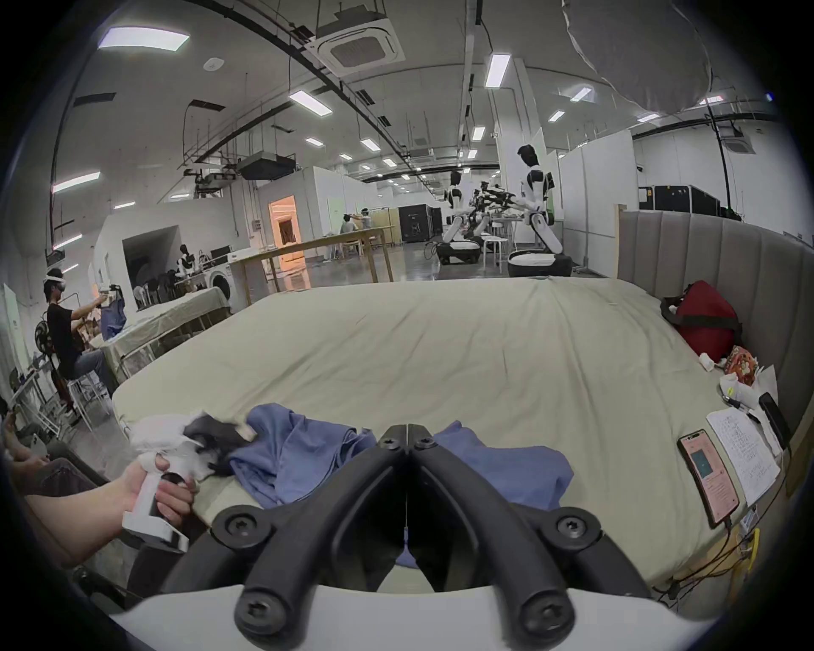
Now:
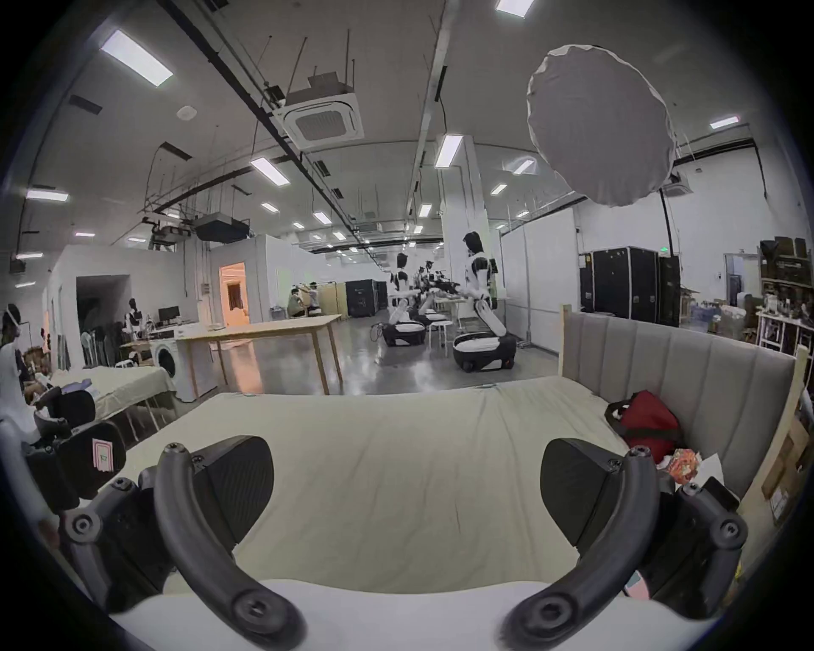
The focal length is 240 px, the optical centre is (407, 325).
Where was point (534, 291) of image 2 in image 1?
[592, 214]
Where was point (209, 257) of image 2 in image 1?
[257, 195]
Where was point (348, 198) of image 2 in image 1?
[396, 125]
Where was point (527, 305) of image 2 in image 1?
[585, 229]
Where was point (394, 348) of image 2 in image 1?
[449, 265]
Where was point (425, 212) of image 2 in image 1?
[479, 134]
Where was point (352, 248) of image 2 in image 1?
[404, 175]
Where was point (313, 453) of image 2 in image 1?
[358, 317]
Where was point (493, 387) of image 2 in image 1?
[546, 278]
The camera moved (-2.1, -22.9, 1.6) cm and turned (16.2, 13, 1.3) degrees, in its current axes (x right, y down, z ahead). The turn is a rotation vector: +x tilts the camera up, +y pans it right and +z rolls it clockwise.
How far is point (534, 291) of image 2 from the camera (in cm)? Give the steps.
Match in image 1: (592, 214)
Lens distortion: too large to triangulate
Depth by eye ~ 299.4 cm
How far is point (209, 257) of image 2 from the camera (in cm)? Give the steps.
Match in image 1: (257, 195)
Lens distortion: too large to triangulate
Depth by eye ~ 583.6 cm
